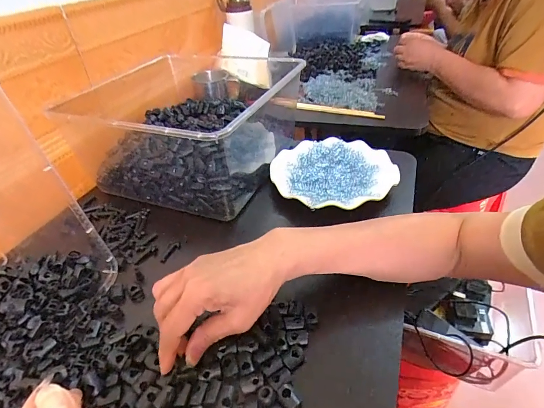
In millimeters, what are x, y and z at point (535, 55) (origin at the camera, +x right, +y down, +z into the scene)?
(538, -302, 692)

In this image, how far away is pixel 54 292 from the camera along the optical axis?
14.23 inches

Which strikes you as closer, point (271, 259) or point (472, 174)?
point (271, 259)

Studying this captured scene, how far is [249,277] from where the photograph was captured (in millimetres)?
288

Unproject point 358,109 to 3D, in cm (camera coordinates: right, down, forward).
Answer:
(18.7, -20.3, 73.1)

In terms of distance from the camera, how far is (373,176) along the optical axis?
0.504 meters

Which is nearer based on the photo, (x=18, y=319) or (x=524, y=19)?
(x=18, y=319)

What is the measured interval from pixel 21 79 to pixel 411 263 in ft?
1.763

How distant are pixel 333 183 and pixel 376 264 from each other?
0.550 feet

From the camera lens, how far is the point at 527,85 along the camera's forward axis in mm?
659

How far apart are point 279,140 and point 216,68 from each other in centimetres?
31.9

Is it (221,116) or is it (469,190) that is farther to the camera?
(469,190)

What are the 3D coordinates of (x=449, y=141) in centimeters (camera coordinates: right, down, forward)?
(45.8, -16.1, 87.5)

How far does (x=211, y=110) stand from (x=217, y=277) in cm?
41.1

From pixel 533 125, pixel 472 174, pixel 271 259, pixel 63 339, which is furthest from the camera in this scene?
pixel 472 174

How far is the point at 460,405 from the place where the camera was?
2.501 ft

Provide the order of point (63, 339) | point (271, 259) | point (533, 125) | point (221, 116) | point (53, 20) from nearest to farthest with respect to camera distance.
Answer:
1. point (271, 259)
2. point (63, 339)
3. point (53, 20)
4. point (221, 116)
5. point (533, 125)

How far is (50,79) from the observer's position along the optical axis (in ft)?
1.582

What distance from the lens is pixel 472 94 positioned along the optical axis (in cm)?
78.2

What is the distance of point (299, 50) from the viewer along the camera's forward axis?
3.660 feet

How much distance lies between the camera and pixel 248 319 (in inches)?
11.72

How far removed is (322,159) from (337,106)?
0.260 metres

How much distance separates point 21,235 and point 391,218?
1.516 ft
